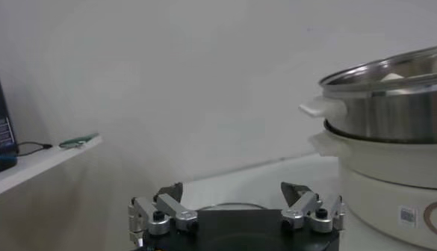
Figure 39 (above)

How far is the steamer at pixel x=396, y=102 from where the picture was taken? About 0.259 m
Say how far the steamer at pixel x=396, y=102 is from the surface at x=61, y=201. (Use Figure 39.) About 0.915 m
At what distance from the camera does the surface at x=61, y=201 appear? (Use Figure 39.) About 0.785 m
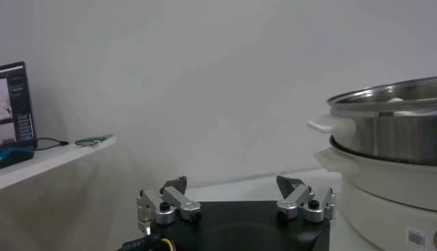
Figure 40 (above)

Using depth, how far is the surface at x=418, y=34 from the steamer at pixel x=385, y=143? About 0.514 m
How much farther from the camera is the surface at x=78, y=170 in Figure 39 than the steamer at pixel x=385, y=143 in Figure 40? 0.489 m
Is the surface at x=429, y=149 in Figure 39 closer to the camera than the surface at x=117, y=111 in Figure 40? Yep
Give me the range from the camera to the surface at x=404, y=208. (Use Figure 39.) About 0.284 m
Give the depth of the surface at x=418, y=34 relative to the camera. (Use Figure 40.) About 0.579 m
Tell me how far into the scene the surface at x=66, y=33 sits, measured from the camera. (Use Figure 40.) About 0.670 m
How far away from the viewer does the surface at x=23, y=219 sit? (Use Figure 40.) About 0.790 m
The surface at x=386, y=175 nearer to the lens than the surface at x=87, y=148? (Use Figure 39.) Yep
